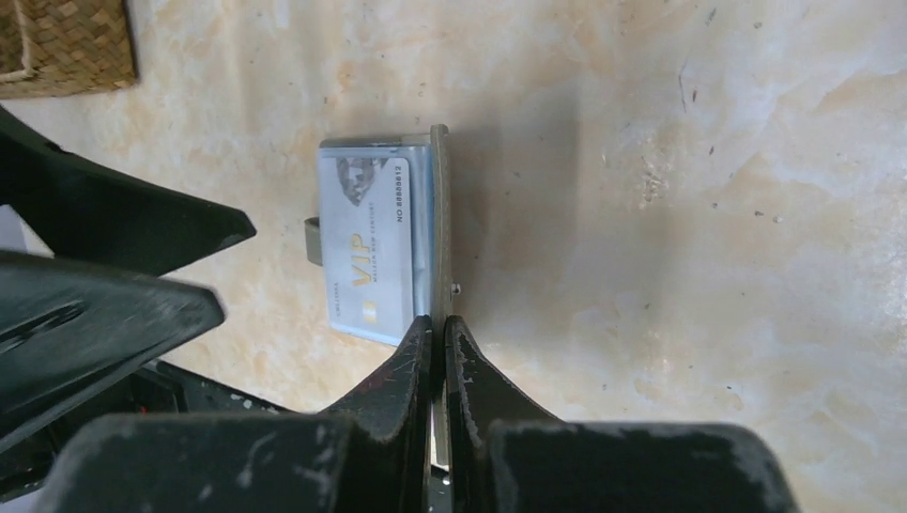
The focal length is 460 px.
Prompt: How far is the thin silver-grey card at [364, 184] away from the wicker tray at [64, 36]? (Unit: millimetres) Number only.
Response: 248

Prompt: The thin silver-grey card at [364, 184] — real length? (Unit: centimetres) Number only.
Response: 8.9

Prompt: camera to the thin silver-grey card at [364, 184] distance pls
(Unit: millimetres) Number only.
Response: 213

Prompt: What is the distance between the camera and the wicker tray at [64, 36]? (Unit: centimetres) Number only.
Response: 29.3

